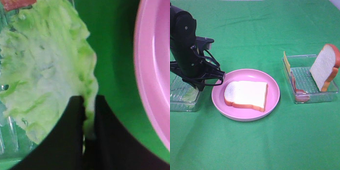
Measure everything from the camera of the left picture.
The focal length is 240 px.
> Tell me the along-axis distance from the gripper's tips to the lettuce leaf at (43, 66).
1.1 in
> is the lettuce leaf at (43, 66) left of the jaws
yes
